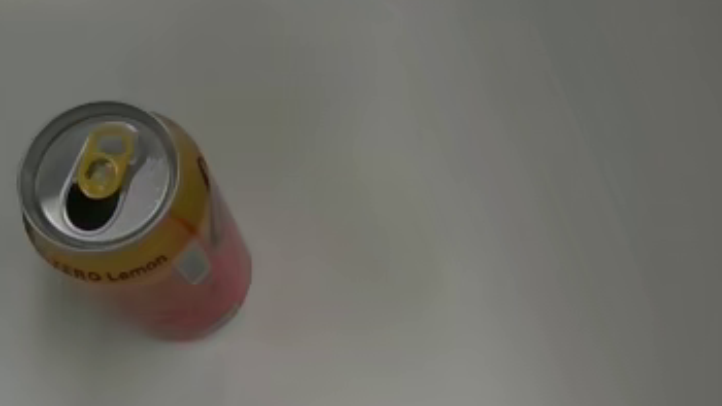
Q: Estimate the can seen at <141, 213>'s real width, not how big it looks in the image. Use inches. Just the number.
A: 2.4
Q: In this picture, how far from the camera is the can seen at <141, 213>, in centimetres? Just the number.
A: 26.5
